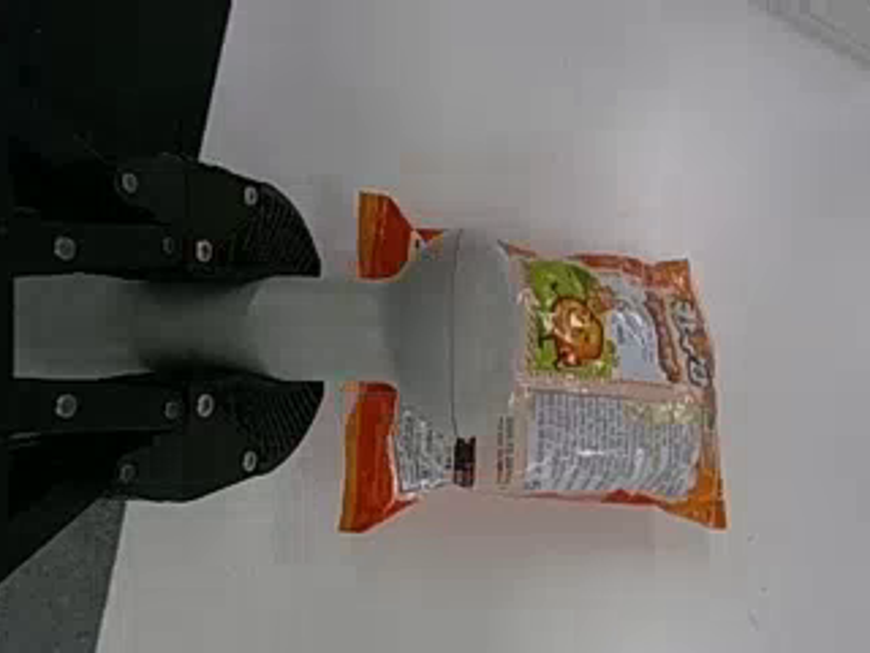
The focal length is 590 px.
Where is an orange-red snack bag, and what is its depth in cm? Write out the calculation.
Position in the image: (632, 382)
Edge pixels: (528, 251), (532, 496)
Apparent span = sqrt((532 - 528)**2 + (496 - 251)**2) = 245 px
True span ~ 13.1 cm
Distance from the camera = focal length * true span / apparent span = 590 * 13.1 / 245 = 31.5 cm
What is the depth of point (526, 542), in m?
0.347
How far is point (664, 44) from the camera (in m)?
0.480
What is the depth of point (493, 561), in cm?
33.7
